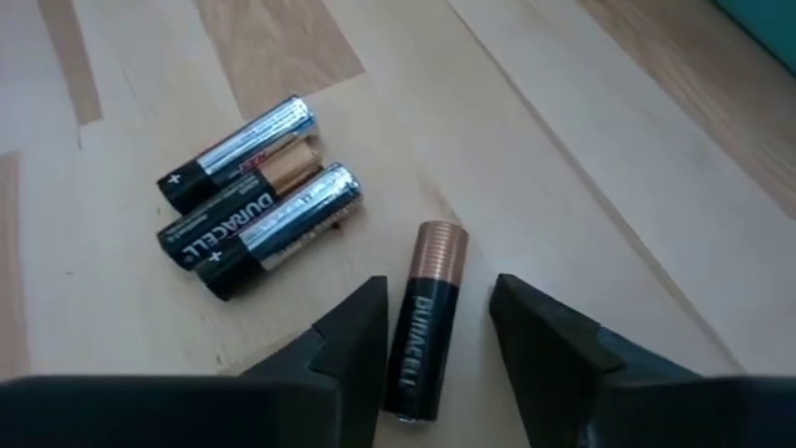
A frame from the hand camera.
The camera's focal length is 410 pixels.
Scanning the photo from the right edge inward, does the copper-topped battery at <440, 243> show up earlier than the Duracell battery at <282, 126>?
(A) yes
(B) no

A

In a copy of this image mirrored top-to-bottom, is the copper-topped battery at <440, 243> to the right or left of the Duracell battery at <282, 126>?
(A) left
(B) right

B

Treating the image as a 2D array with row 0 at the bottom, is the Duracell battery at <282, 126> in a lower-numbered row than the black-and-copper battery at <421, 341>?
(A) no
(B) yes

A

